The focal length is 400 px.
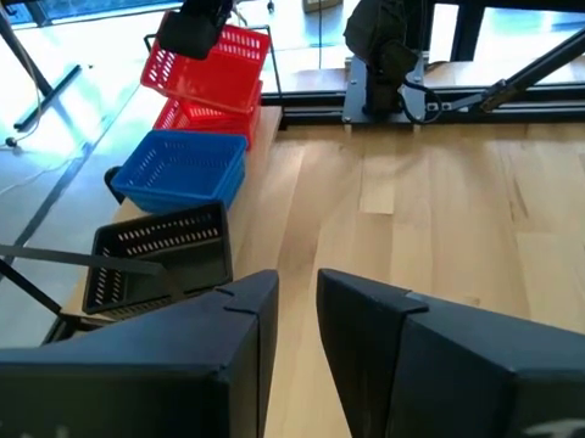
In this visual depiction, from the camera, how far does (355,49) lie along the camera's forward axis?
23.12 inches

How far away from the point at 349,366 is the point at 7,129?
2940 mm

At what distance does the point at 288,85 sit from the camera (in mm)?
768

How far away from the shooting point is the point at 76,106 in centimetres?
242.9

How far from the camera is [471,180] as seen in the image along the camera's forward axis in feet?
1.835

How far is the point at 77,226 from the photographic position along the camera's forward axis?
1.671m

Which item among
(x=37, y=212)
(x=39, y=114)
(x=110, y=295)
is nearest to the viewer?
(x=110, y=295)

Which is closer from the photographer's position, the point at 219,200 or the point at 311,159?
the point at 219,200

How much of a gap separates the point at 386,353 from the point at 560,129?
0.669 m

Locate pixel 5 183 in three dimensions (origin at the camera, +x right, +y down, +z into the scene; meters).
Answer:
(-1.532, -0.193, 1.969)

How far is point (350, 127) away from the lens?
66.9 cm

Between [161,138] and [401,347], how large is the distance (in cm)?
57.4

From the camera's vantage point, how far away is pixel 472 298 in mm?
446

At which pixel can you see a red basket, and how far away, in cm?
[216,117], 63.6 cm

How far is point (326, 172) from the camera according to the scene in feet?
2.014

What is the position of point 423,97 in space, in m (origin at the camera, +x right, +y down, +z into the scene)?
(0.208, -0.194, 0.648)

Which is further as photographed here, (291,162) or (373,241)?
(291,162)

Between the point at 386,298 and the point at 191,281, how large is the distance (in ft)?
1.373
